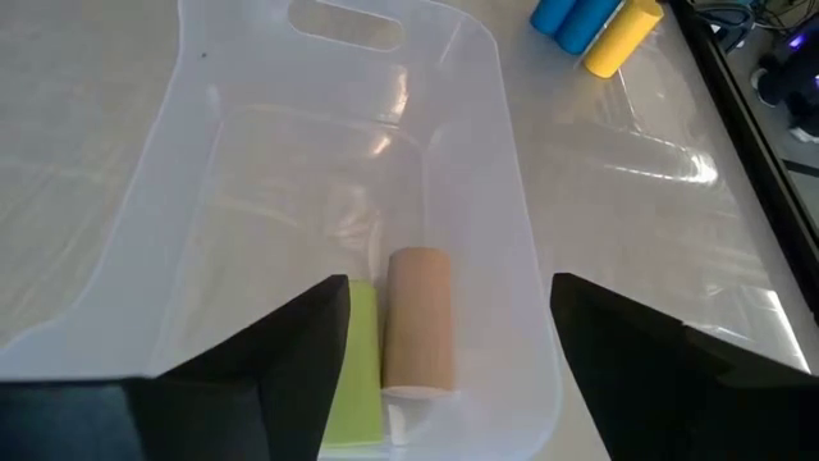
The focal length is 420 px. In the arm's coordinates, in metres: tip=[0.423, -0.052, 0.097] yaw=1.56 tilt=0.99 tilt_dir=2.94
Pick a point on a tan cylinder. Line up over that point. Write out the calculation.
Tan cylinder: pixel (420, 320)
Spot straight below the gripper: (386, 372)
Gap right in the image ≈ 0.013 m
Gap up in the image ≈ 0.020 m
Image right, in the arm's axes = (cos(yaw), sin(yaw)) = (cos(1.56), sin(1.56)) = (0.011, 1.000)
Image up, in the arm's axes = (-sin(yaw), cos(yaw)) = (-1.000, 0.011)
Move = gap right · image right + gap up · image up = 0.013 · (0.011, 1.000) + 0.020 · (-1.000, 0.011) = (-0.020, 0.013) m
Target = tip + move = (0.423, -0.052) + (-0.020, 0.013) = (0.403, -0.039) m
Length of the move = √((-0.020)² + 0.013²) = 0.024 m
Lined up to begin with (within 0.02 m)? 0.024 ≥ 0.02, so no
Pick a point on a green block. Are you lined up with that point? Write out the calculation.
Green block: pixel (356, 372)
Spot straight below the gripper: (386, 372)
Gap right in the image ≈ -0.012 m
Gap up in the image ≈ -0.002 m
Image right, in the arm's axes = (cos(yaw), sin(yaw)) = (cos(1.56), sin(1.56)) = (0.011, 1.000)
Image up, in the arm's axes = (-sin(yaw), cos(yaw)) = (-1.000, 0.011)
Move = gap right · image right + gap up · image up = -0.012 · (0.011, 1.000) + (-0.002) · (-1.000, 0.011) = (0.002, -0.012) m
Target = tip + move = (0.423, -0.052) + (0.002, -0.012) = (0.425, -0.064) m
Length of the move = √(0.002² + (-0.012)²) = 0.012 m
Lined up (within 0.02 m)? 0.012 < 0.02, so yes
